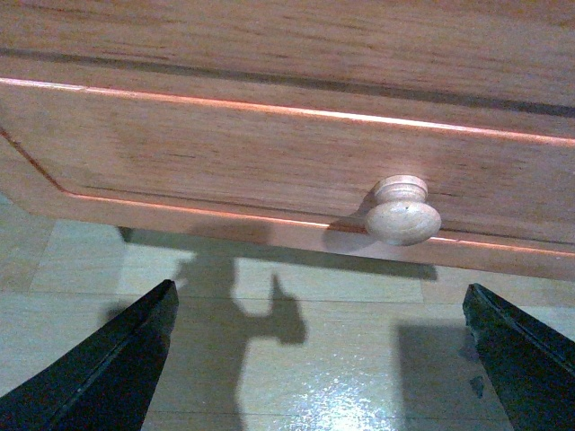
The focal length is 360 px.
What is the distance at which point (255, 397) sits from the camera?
1.264 ft

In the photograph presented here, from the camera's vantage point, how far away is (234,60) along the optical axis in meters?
0.093

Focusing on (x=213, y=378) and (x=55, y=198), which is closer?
(x=55, y=198)

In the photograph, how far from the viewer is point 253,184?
140 mm

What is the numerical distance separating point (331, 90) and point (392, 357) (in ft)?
1.246

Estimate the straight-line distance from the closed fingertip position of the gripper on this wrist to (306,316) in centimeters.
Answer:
34.1

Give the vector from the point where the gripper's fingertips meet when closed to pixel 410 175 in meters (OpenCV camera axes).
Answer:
(0.033, -0.037, 0.020)

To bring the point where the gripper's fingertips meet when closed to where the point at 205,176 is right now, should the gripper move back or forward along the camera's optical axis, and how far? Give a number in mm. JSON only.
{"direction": "forward", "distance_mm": 37}

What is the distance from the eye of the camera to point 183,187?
5.82 inches

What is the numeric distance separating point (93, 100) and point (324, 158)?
0.247 ft

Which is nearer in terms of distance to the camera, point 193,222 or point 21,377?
point 193,222

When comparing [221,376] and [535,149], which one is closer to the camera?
[535,149]

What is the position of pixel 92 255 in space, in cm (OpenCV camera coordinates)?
(-25.3, 4.5, 46.4)

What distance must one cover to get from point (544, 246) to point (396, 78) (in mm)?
116

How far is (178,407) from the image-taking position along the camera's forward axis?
0.380 meters

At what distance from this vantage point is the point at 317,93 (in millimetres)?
100

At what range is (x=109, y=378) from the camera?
0.069m

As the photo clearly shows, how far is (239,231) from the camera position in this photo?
0.575 feet

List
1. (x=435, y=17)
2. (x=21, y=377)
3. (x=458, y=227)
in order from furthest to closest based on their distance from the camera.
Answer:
(x=21, y=377), (x=458, y=227), (x=435, y=17)

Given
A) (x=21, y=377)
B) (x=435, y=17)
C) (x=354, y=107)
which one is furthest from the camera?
(x=21, y=377)

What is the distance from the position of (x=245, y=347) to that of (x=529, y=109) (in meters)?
0.378

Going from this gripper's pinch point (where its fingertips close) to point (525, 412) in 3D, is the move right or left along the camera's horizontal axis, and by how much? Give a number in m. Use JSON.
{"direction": "right", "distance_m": 0.045}

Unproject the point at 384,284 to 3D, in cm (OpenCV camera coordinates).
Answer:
(12.1, 8.0, 44.9)

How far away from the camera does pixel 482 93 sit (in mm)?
93

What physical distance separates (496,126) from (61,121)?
0.452 feet

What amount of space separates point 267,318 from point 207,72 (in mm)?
365

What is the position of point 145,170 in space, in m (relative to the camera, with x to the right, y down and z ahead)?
(-0.056, -0.020, 0.141)
